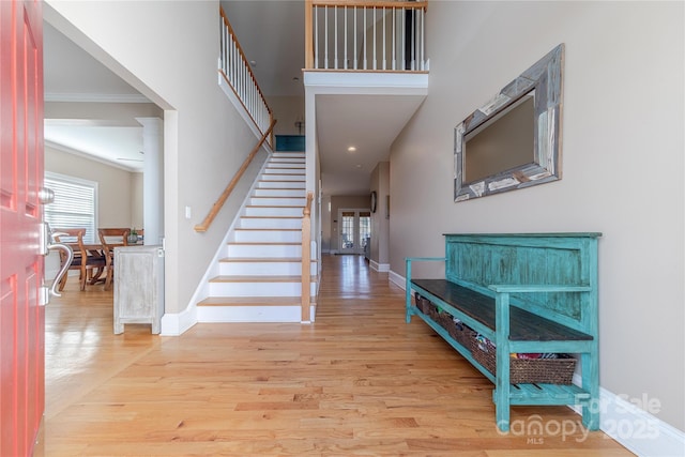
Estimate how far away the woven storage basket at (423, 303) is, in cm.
256.2
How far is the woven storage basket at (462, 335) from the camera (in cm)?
185.9
